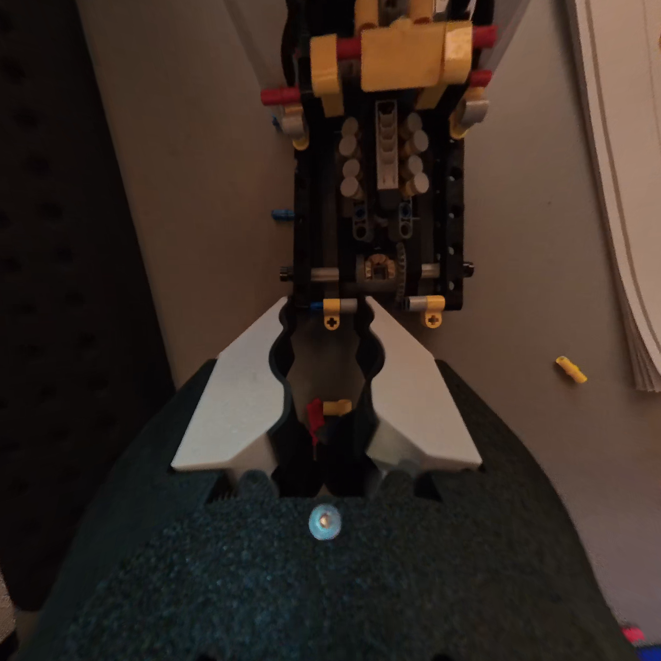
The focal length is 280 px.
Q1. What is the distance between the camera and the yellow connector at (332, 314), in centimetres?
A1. 13.4 centimetres.

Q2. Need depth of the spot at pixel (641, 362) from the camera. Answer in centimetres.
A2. It's roughly 14.7 centimetres from the lens.

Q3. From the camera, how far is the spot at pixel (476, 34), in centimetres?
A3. Looks like 8.2 centimetres.

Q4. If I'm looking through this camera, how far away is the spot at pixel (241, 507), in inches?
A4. It's roughly 2.0 inches from the lens.

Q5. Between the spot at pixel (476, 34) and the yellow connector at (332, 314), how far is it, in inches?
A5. The distance is about 4.1 inches.

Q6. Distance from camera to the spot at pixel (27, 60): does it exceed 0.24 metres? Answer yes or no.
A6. no

